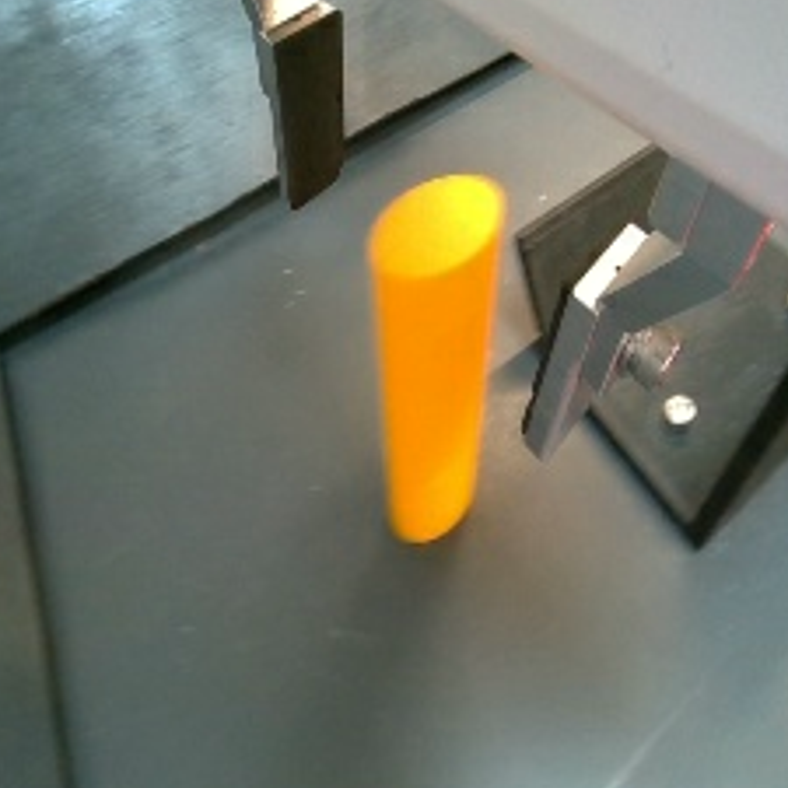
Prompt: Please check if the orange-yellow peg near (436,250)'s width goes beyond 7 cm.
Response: No

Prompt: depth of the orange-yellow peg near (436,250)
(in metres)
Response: 0.126 m

